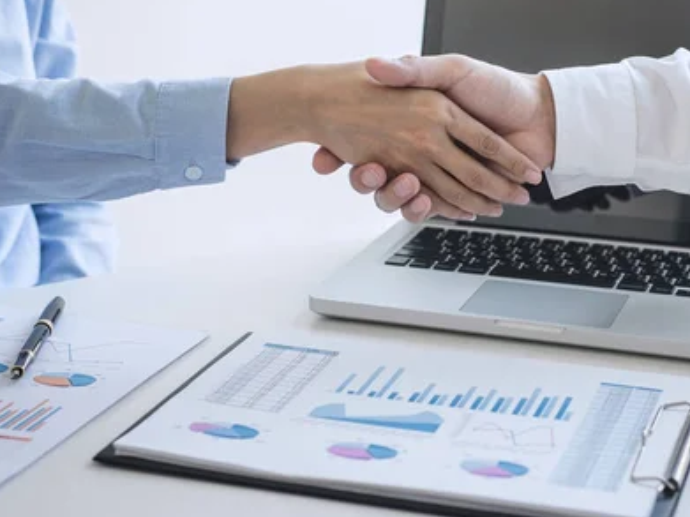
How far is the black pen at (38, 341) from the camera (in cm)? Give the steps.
Opposite edges: (61, 296), (11, 379)
Physical span across the view ≈ 8.0 cm
Apparent span = √((61 − 11)² + (379 − 296)²) = 97 px
Focal length ≈ 1340 px
Depth = focal length × physical span ÷ apparent span = 1340 × 8.0 ÷ 97 = 110.5 cm
